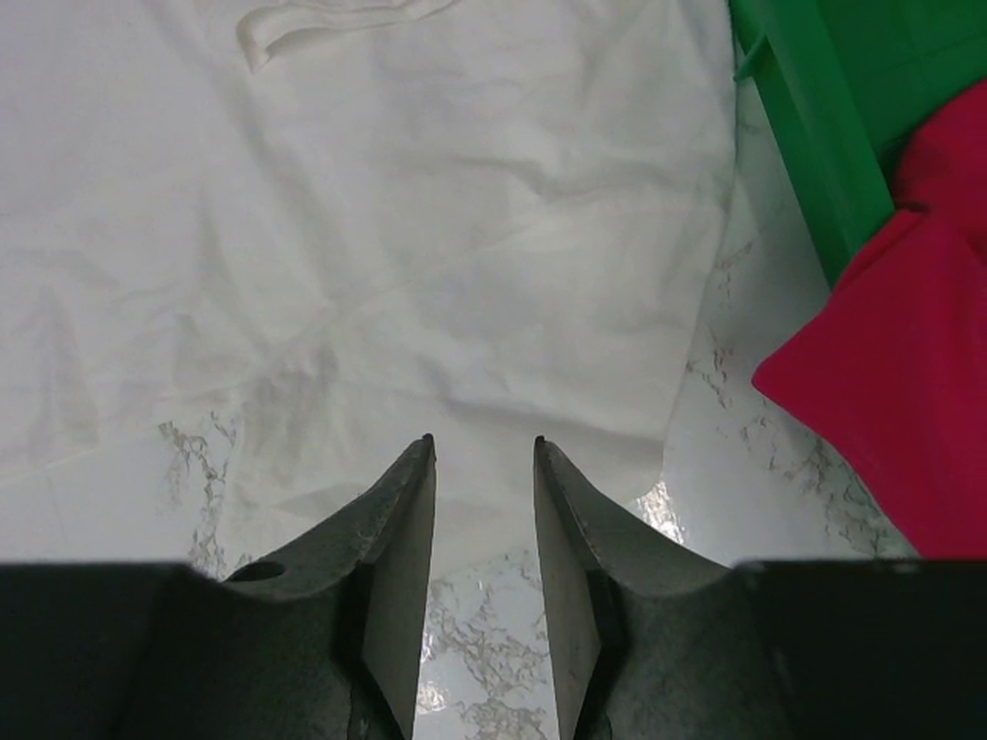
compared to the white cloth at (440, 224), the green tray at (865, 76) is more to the right in this shot.
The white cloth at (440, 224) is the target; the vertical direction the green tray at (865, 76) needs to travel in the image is down.
